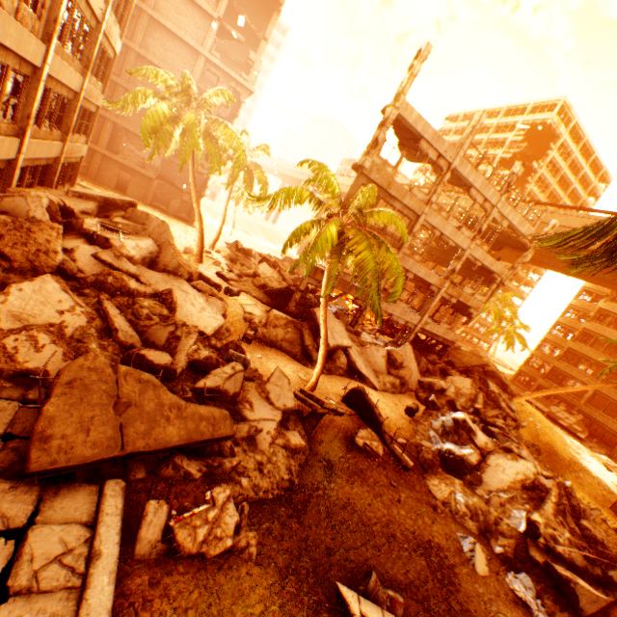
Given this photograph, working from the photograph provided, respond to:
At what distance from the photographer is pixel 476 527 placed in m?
10.2

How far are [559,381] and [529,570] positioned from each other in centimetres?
4050

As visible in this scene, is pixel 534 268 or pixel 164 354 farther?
pixel 534 268

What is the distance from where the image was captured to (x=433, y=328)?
75.3 feet

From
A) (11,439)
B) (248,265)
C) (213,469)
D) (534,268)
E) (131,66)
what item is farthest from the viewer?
(534,268)

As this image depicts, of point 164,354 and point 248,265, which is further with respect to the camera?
point 248,265

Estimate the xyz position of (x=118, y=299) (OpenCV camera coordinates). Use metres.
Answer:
(-5.73, -0.28, 9.28)

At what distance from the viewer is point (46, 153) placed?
12.9 m

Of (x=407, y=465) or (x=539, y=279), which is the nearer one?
(x=407, y=465)

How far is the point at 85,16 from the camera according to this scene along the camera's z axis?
11969mm

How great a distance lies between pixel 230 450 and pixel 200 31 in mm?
36670

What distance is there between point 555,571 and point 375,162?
55.5 feet

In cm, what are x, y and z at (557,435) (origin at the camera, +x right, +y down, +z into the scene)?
(2345, 1193, 2903)

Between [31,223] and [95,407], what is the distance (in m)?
6.63

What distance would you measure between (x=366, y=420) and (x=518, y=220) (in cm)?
1855

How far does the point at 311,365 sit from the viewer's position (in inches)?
603

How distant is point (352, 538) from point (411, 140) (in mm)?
18906

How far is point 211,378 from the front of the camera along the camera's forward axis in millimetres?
8281

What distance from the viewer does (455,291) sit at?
22156 millimetres

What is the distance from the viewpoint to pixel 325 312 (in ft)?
42.0

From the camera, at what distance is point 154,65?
2827 centimetres

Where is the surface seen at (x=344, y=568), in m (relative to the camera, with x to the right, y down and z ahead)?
(0.85, 6.10, 7.24)

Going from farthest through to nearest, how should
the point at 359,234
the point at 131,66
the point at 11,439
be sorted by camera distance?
the point at 131,66 → the point at 359,234 → the point at 11,439
